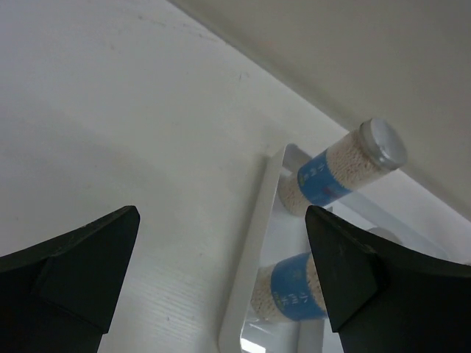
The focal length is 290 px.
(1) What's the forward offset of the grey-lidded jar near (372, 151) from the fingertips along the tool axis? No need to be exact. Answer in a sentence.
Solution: Along the gripper's pointing direction, the grey-lidded jar near (372, 151) lies ahead of the fingertips by 12 cm.
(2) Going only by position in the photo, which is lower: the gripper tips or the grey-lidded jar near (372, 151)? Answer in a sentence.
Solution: In the photo, the gripper tips appear lower than the grey-lidded jar near (372, 151).
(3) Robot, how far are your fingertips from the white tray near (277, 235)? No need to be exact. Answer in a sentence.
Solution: The white tray near (277, 235) lies roughly 23 cm from the fingertips.
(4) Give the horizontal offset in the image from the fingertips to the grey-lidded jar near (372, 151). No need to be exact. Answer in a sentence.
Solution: Measured sideways from the fingers, the position of the grey-lidded jar near (372, 151) is 14 cm right.
